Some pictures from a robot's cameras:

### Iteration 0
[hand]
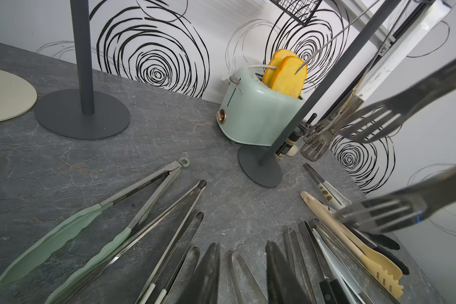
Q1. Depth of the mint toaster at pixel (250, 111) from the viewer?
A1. 42.8 cm


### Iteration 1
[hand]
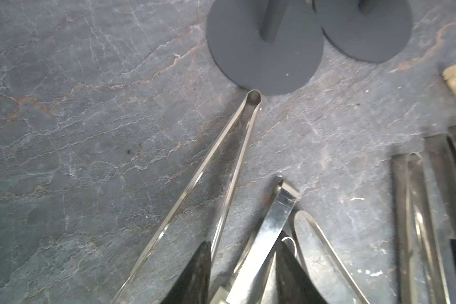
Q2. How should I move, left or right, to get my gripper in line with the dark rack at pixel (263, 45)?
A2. right

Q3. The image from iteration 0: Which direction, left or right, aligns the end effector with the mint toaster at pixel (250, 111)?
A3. right

